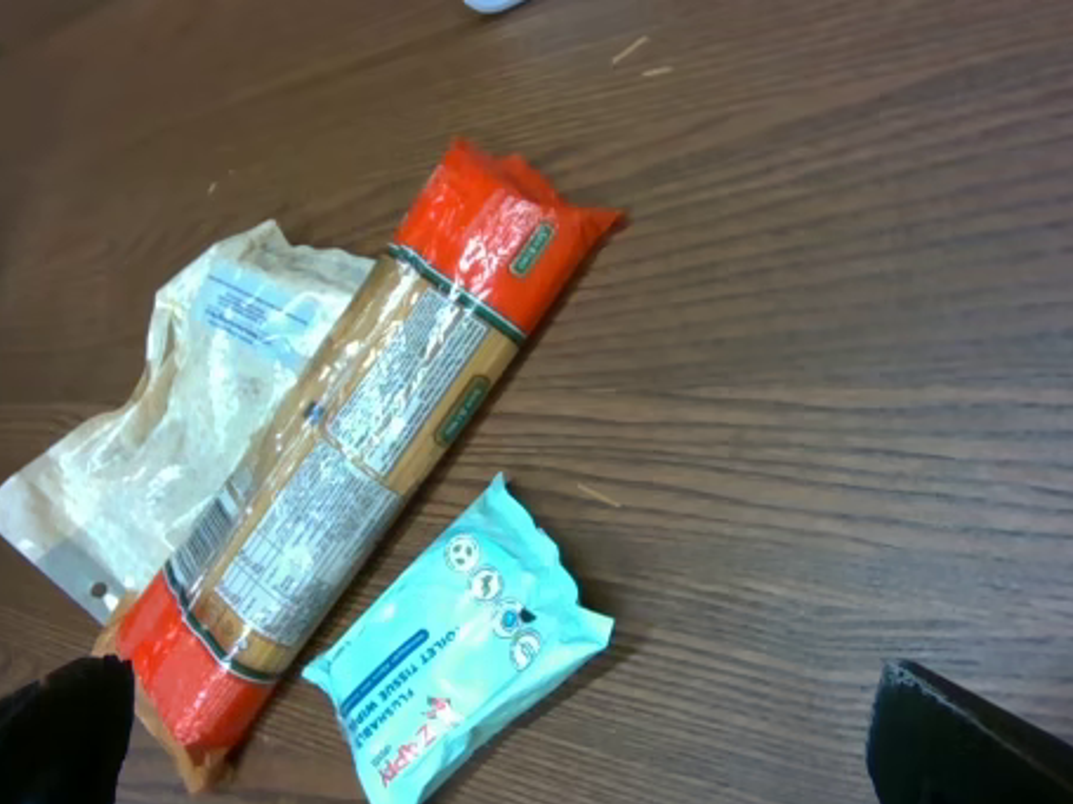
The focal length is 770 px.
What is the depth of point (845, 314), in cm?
26.8
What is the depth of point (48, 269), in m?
0.589
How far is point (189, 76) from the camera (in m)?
0.564
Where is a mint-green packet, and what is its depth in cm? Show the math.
Location: (472, 635)
Opposite edges: (351, 746), (558, 553)
Span in pixels = √((558 - 351)² + (746 - 553)²) = 283 px
Physical span ≈ 10.7 cm
Depth = focal length · physical span / span in pixels = 770 · 10.7 / 283 = 29.1 cm
